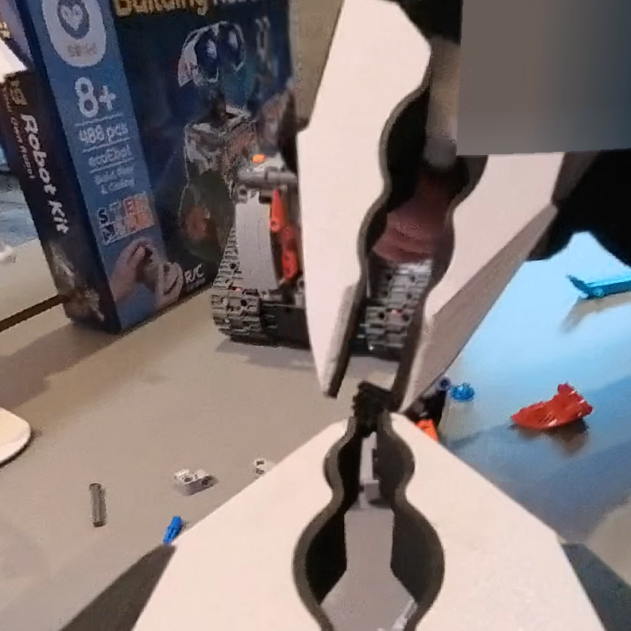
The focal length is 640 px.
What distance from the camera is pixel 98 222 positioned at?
493 mm

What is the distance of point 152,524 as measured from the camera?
310 mm

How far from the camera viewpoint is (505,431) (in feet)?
1.148

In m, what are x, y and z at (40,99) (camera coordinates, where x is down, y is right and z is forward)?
(-0.117, -0.165, 0.459)

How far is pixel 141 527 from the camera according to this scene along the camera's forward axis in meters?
0.309

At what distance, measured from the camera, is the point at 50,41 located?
1.491 ft

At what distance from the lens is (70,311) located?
1.773 feet

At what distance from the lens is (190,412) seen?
1.329ft

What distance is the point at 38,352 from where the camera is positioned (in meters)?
0.507

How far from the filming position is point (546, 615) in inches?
2.86
